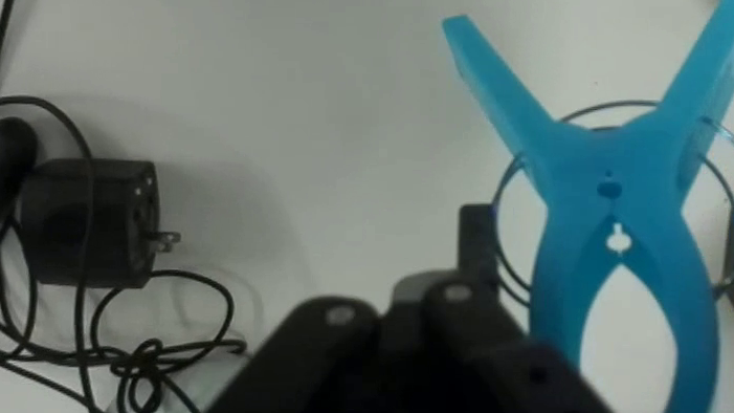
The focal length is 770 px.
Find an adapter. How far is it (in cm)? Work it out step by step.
Location: (125, 241)
Opposite edges: (99, 159), (99, 287)
Size in pixels = 287 − 159 = 128 px
Real size ≈ 6.5 cm
Distance from the camera = focal length × real size / size in pixels = 770 × 6.5 / 128 = 39.1 cm
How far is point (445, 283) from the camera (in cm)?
12.6
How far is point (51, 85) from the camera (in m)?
0.39
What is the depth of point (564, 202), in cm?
16.2
